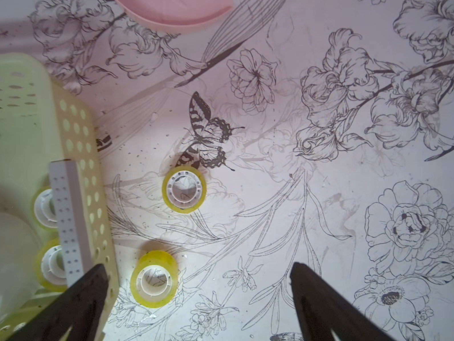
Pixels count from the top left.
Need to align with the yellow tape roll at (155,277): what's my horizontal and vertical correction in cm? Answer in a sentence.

For a straight-on approach to the yellow tape roll at (155,277), shift the end effector 5.1 centimeters left and 10.9 centimeters down.

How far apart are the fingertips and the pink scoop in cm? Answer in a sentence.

Distance from the claw tips to the pink scoop is estimated at 22.7 centimeters.

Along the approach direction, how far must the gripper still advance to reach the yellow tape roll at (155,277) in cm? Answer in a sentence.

Only counting the approach direction, the yellow tape roll at (155,277) is forward of the fingertip plane by 7.7 centimeters.

